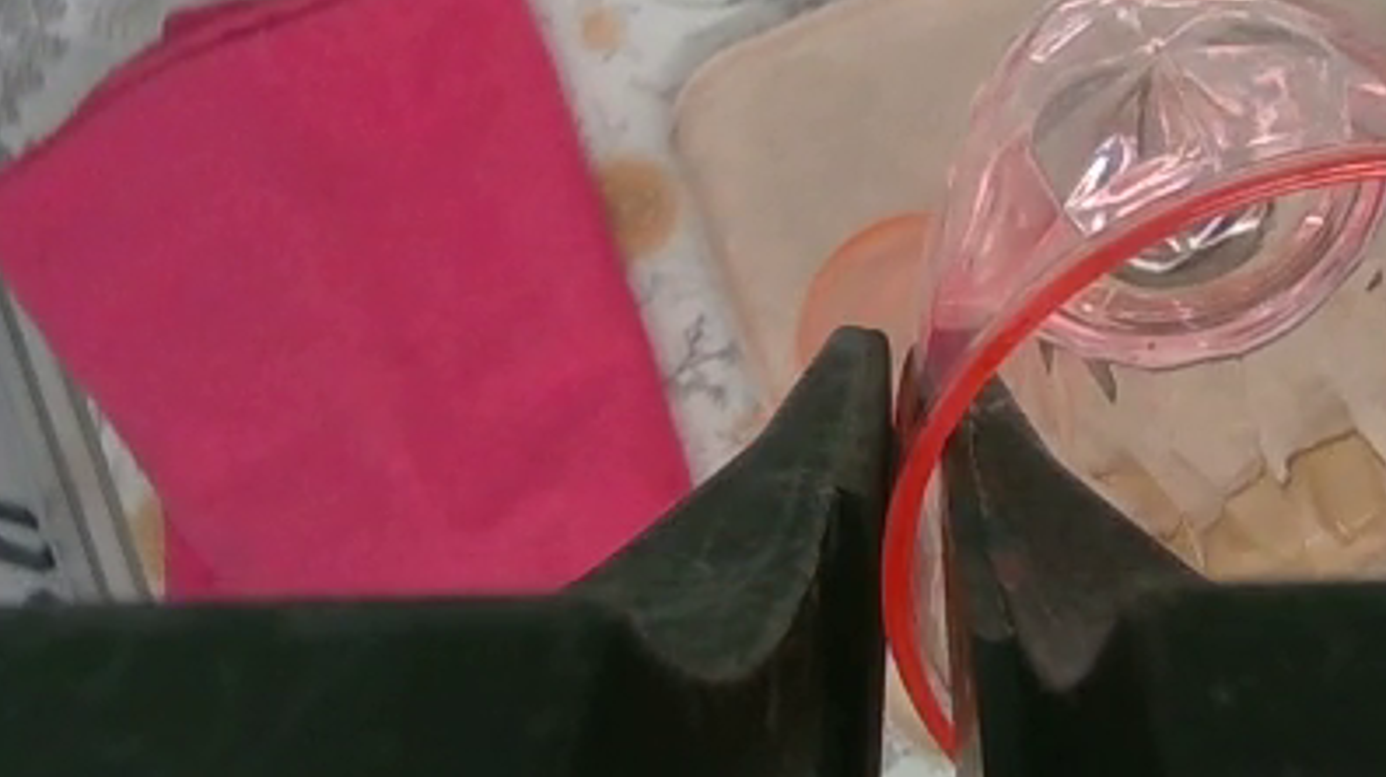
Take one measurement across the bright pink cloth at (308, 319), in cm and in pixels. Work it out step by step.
Real span ≈ 18.8 cm
Edge pixels: (93, 392), (607, 220)
Apparent span = √((607 − 93)² + (392 − 220)²) = 542 px
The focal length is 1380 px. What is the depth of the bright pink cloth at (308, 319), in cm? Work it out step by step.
Depth = focal length × real span ÷ apparent span = 1380 × 18.8 ÷ 542 = 47.9 cm
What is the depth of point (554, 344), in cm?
48.0
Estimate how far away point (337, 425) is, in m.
0.461
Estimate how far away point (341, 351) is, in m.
0.463
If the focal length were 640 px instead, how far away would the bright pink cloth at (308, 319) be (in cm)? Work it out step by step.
Depth = focal length × real span ÷ apparent span = 640 × 18.8 ÷ 542 = 22.2 cm
